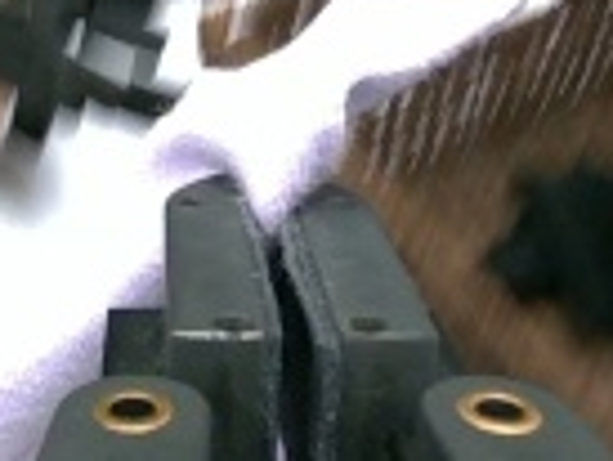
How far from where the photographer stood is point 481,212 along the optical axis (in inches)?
16.05

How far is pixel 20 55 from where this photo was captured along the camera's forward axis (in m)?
0.35

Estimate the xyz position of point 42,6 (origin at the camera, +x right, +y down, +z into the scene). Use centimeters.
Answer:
(-11.5, -9.7, 40.7)

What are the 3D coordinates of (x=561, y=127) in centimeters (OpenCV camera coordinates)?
(11.0, -4.6, 44.6)

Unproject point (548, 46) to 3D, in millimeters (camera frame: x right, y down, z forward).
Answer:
(98, -76, 416)

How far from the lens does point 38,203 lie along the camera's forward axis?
0.43m

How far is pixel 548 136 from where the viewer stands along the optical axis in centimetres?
44.2

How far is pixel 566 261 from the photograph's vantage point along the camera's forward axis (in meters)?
0.36

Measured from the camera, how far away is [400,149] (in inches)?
16.01

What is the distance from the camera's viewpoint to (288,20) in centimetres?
33.1

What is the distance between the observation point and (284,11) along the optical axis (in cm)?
32.9

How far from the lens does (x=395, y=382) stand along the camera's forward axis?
7.8cm
